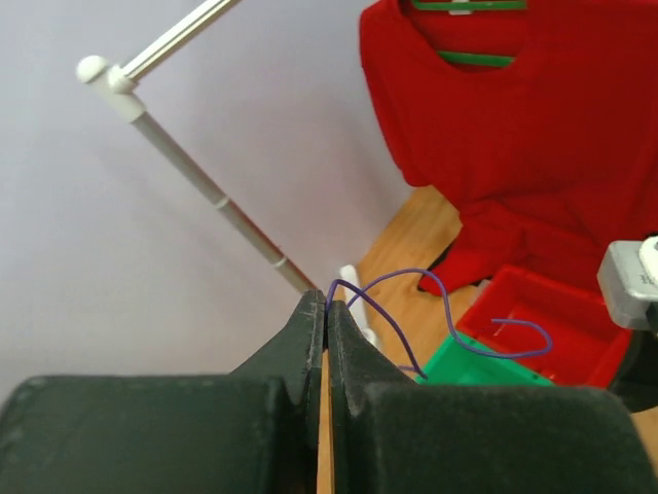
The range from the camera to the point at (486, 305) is 60.8 centimetres.
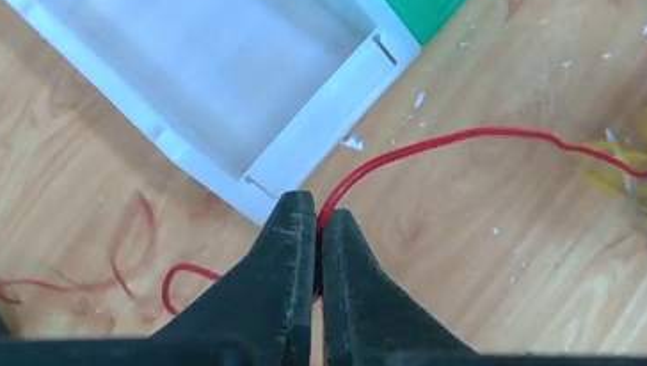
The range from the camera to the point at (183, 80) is 42.1 centimetres.
